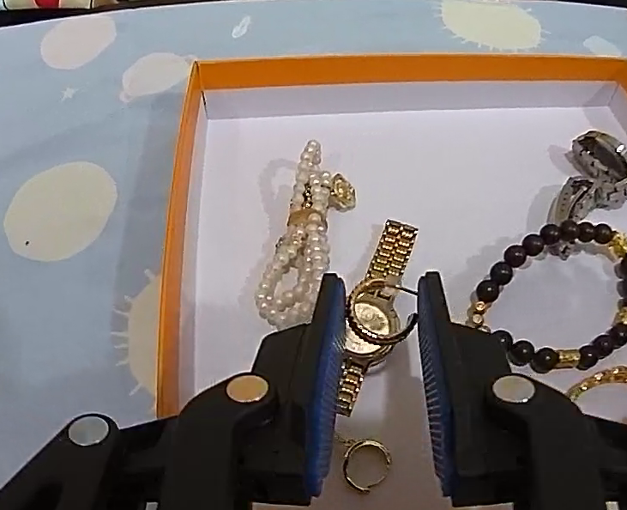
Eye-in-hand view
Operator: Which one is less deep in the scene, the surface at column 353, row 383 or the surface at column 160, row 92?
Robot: the surface at column 353, row 383
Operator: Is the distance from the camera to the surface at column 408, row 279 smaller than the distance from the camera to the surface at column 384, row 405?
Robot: no
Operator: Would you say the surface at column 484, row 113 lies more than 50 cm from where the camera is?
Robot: no
